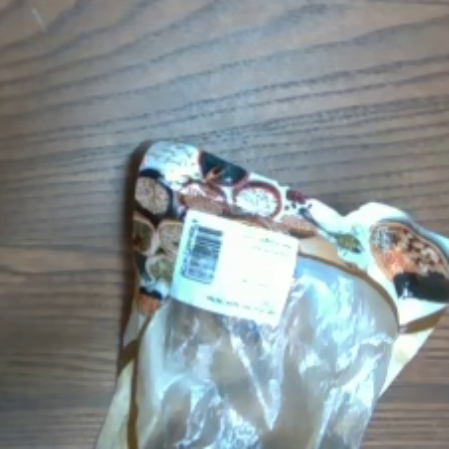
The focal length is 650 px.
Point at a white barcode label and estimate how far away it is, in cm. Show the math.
Pixel: (237, 257)
Opposite edges: (180, 255), (291, 284)
Size in the image = sqrt((291 - 180)^2 + (284 - 255)^2) = 115 px
Actual size: about 4.8 cm
Distance = focal length * actual size / size in the image = 650 * 4.8 / 115 = 27.1 cm
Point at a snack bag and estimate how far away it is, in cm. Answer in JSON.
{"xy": [295, 295], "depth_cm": 27.2}
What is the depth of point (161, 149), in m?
0.294
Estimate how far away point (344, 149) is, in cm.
32.2
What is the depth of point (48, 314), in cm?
31.1
